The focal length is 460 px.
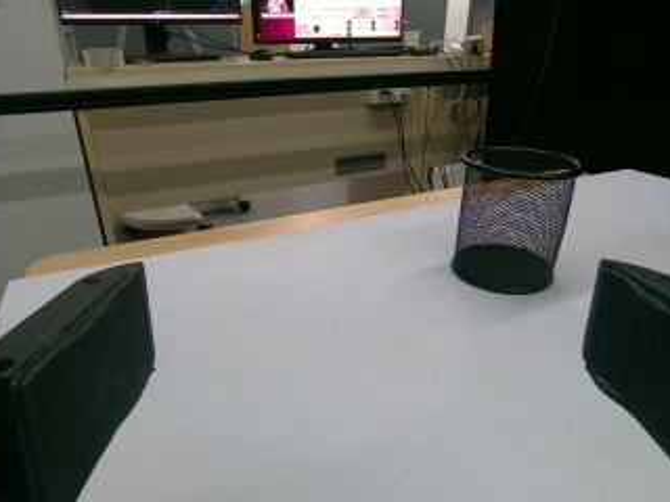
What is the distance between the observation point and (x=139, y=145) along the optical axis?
4.374 ft

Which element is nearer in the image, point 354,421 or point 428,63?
point 354,421

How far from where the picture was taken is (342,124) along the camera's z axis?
1.59 m

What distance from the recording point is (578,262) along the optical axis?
1.356ft

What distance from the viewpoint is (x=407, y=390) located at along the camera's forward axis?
0.26 metres

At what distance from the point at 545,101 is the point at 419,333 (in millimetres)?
1391

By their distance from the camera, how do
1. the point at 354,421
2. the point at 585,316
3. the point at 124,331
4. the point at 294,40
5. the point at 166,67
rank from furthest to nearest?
the point at 294,40
the point at 166,67
the point at 585,316
the point at 354,421
the point at 124,331

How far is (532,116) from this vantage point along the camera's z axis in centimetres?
145.8

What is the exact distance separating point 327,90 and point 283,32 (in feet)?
2.18

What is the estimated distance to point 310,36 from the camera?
1.74 metres

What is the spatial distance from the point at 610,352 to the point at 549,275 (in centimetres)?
30.9

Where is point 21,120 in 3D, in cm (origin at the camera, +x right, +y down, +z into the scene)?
(-81.5, -34.0, 114.6)

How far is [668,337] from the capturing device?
0.07 meters

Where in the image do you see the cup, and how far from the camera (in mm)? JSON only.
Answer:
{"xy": [516, 220], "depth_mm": 338}

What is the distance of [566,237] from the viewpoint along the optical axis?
1.525 feet

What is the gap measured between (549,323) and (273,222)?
337mm

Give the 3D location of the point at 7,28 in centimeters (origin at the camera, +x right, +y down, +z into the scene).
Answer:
(-81.0, -55.1, 108.6)

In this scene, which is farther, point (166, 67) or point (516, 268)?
point (166, 67)
